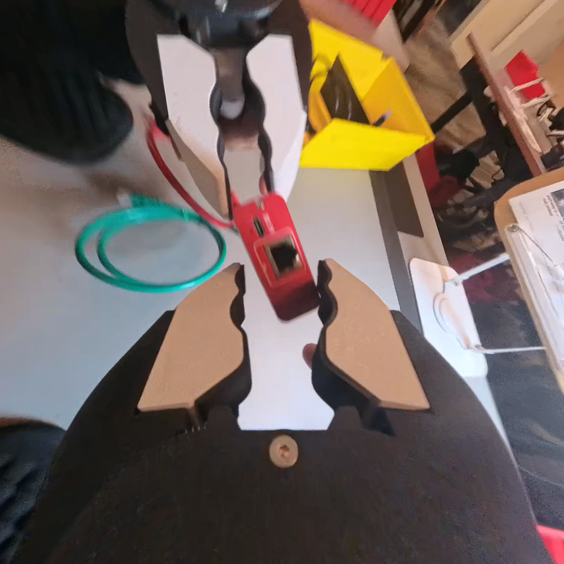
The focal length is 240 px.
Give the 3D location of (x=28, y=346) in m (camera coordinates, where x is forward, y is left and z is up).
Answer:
(0.210, 0.217, -0.055)

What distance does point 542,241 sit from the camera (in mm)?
339

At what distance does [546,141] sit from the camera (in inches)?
60.78

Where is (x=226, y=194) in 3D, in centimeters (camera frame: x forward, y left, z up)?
(12.8, 3.0, 4.6)

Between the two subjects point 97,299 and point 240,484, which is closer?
point 240,484

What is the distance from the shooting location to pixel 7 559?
0.521 feet

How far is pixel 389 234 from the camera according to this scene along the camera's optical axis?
1.603 ft

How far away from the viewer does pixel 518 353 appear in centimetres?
165.5

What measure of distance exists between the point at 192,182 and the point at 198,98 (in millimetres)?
224

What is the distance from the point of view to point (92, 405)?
0.062 metres

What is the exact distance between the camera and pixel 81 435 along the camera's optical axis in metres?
0.056

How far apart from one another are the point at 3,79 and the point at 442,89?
448.8 centimetres

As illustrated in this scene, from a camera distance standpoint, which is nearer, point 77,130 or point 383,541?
point 383,541

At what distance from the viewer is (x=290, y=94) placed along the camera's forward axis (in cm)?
13.2

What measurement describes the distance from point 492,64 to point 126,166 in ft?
7.773

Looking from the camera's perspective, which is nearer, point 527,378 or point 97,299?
point 97,299

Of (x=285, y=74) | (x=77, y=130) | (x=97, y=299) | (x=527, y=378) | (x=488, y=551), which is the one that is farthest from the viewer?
(x=527, y=378)

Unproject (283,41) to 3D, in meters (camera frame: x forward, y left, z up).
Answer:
(0.132, -0.001, 0.131)

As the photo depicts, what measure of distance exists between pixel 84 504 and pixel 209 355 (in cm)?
3.8

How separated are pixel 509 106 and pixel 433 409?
2091 mm

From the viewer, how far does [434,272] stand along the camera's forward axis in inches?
20.01

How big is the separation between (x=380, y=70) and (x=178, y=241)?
1.916 feet

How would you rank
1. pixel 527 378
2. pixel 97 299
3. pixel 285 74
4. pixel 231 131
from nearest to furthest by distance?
pixel 285 74 → pixel 231 131 → pixel 97 299 → pixel 527 378
